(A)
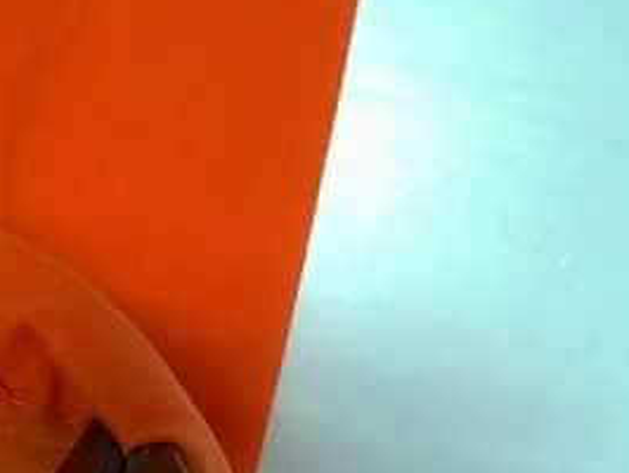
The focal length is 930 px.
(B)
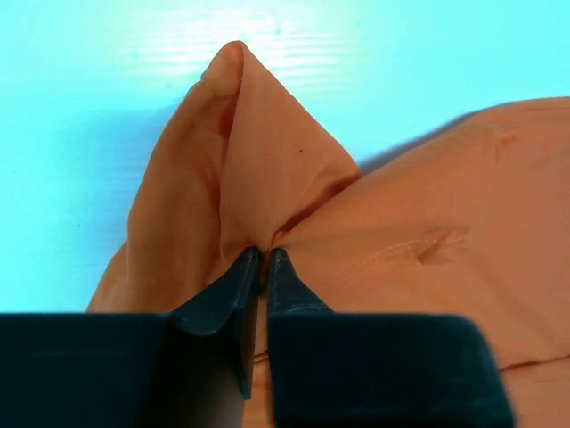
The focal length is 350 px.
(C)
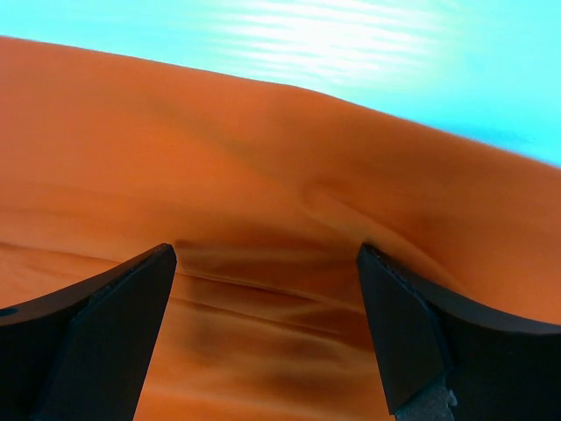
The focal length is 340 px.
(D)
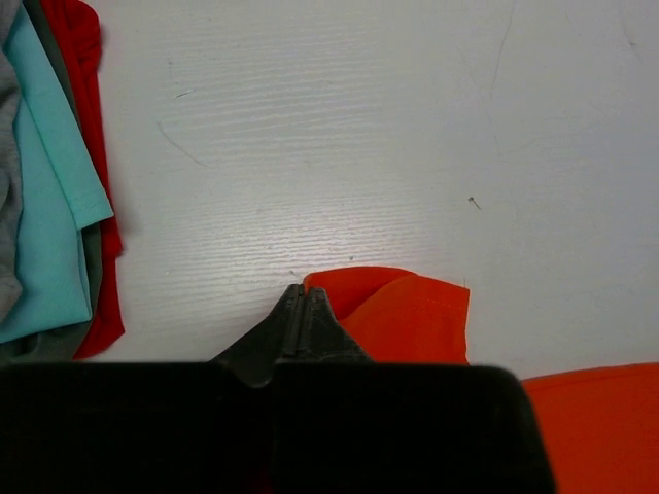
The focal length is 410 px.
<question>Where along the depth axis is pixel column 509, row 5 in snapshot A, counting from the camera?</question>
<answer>about 26.1 cm</answer>
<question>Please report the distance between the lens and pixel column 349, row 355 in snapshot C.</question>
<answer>about 16.5 cm</answer>
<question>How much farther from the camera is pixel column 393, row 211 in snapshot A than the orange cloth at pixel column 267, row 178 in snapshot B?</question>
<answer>8.7 cm</answer>
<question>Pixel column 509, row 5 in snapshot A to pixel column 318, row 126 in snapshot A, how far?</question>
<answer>about 5.9 cm</answer>
